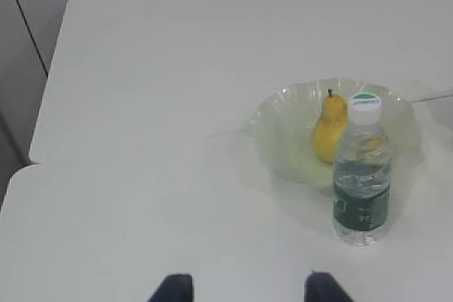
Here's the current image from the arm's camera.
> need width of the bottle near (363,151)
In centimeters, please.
Around 5.6 centimeters across.
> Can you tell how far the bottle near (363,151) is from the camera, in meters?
Its depth is about 0.524 meters.
